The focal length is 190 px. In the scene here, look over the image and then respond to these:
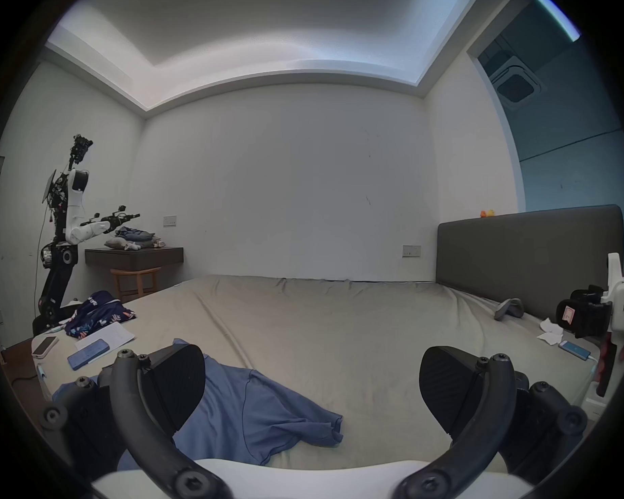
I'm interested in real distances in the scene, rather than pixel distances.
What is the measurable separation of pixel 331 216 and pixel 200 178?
1.20 meters

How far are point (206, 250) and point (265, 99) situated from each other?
1.49 metres

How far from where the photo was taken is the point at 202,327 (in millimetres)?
584

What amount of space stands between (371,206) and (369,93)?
1157 mm

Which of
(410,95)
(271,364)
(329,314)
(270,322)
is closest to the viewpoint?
(271,364)

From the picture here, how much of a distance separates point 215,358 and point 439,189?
1904 millimetres

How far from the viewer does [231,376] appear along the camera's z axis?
35.3 centimetres

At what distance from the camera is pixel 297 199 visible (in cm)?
146.7

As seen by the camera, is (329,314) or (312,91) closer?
(329,314)

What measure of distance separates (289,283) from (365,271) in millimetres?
605

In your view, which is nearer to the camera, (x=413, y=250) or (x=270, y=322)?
(x=270, y=322)

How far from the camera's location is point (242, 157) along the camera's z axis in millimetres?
1454

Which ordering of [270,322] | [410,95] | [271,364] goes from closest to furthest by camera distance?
[271,364] < [270,322] < [410,95]

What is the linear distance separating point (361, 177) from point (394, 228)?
0.49 metres

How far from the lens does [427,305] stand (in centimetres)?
86.0

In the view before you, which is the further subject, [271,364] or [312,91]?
[312,91]

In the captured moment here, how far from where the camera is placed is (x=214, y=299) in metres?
0.90

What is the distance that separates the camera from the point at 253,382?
340mm

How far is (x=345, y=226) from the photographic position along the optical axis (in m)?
1.47

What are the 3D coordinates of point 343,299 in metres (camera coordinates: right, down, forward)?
(0.171, 0.272, 1.005)

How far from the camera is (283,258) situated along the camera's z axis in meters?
1.49

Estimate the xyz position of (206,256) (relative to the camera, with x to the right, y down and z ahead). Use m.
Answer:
(-0.910, 0.056, 1.504)

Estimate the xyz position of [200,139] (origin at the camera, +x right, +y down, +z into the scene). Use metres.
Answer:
(-1.066, -1.057, 1.447)
